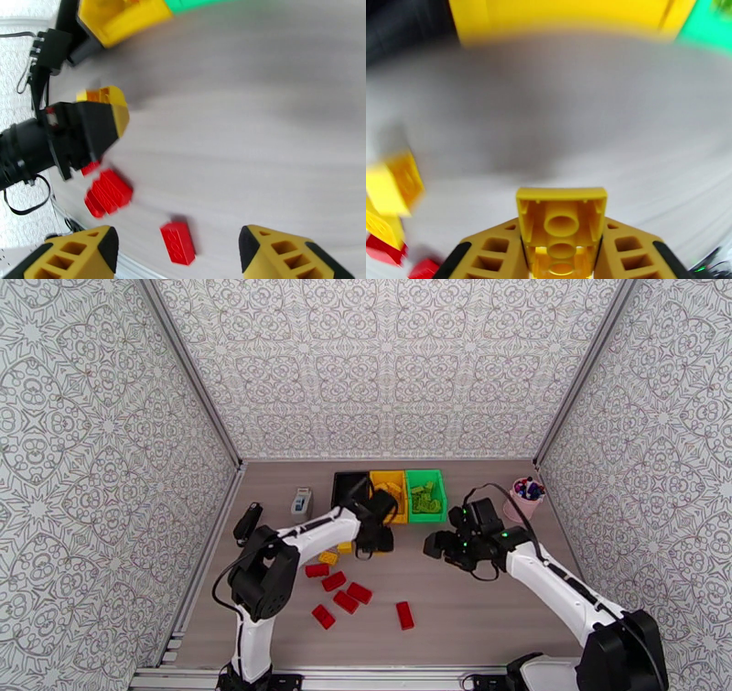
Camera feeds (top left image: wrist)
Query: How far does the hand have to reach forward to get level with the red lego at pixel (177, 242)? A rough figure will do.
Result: About 9 cm, forward only.
